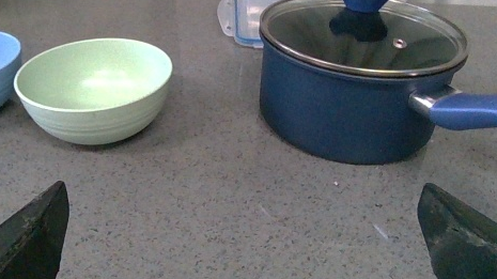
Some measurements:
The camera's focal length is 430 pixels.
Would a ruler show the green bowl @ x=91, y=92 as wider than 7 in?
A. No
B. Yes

A. No

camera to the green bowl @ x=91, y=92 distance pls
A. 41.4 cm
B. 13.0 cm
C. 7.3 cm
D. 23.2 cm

A. 41.4 cm

